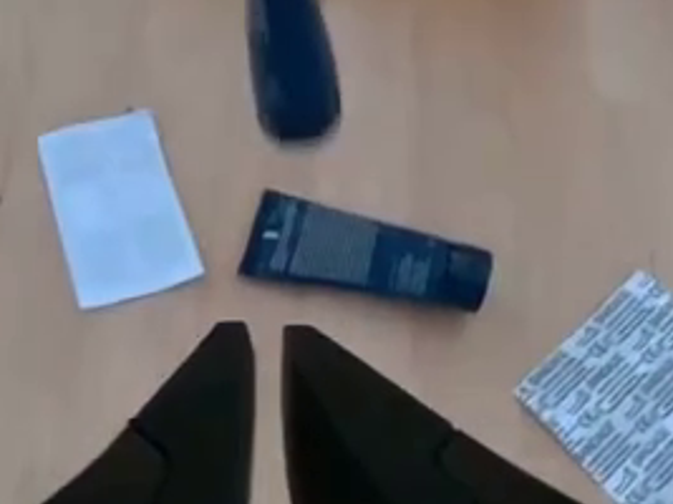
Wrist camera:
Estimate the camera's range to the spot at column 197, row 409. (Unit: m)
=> 0.077 meters
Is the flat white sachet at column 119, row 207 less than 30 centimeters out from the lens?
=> No
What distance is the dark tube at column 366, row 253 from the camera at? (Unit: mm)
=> 358 millimeters
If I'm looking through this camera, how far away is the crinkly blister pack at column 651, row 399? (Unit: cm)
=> 37.9 centimeters
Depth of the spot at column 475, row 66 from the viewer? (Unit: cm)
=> 43.5 centimeters
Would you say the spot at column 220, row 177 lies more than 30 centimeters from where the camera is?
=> Yes
